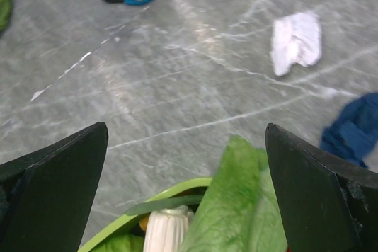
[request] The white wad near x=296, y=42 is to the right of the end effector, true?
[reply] Yes
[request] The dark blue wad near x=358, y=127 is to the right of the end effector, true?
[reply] Yes
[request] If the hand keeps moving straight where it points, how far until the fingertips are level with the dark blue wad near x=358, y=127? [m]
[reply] 0.098 m from the fingertips.
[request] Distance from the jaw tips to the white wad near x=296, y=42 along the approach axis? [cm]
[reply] Looks like 18.7 cm.
